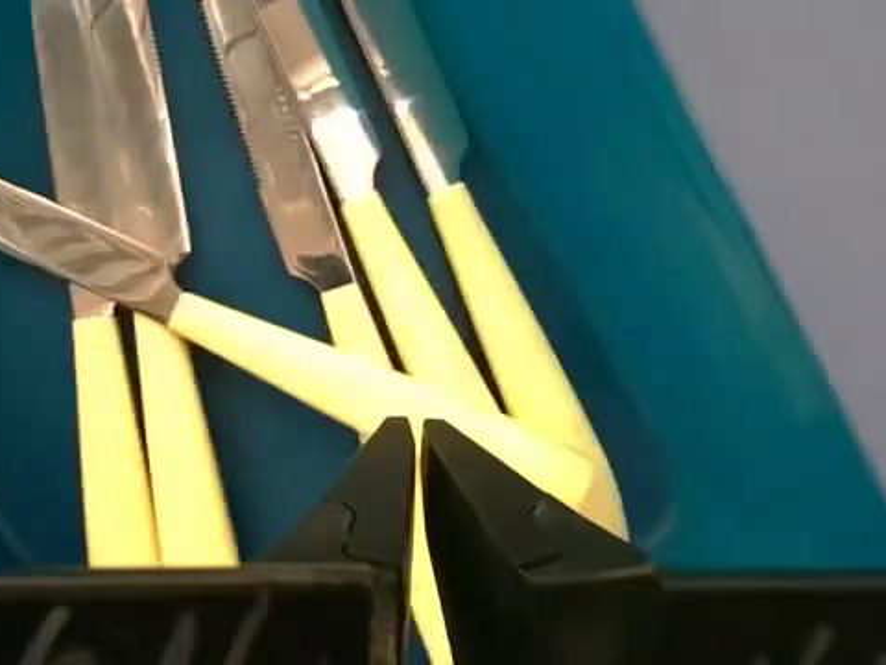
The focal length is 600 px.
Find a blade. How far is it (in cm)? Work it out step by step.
Pixel: (296, 204)
Edge pixels: (247, 151), (303, 132)
Apparent size = sqrt((303 - 247)^2 + (151 - 132)^2) = 59 px
Physical size ≈ 1.5 cm
Distance = focal length * physical size / apparent size = 600 * 1.5 / 59 = 15.3 cm
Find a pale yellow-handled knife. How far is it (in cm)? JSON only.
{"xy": [111, 154], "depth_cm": 14.5}
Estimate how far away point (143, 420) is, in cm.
14.9
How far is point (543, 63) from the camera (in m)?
0.16
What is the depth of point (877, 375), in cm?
17.3
